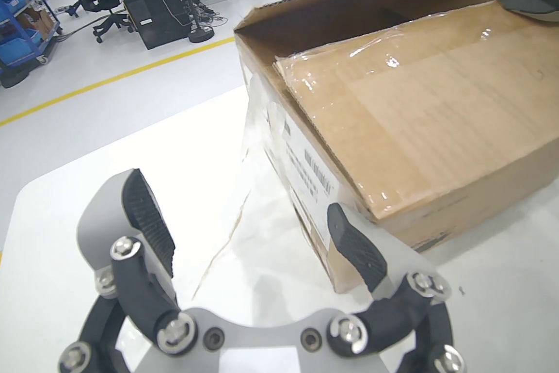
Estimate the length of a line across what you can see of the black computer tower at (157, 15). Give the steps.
True size ≈ 50.5 cm
Endpoints: (134, 23), (185, 6)
Apparent size = √((185 - 134)² + (23 - 6)²) = 54 px
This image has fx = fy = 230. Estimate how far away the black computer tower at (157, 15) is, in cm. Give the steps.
Depth = focal length · true size / apparent size = 230 · 50.5 / 54 = 215.1 cm
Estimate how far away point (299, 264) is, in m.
0.26
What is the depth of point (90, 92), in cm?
192.6
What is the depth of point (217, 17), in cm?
249.0
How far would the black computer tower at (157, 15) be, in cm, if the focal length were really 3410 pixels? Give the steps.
Depth = focal length · true size / apparent size = 3410 · 50.5 / 54 = 3189.0 cm
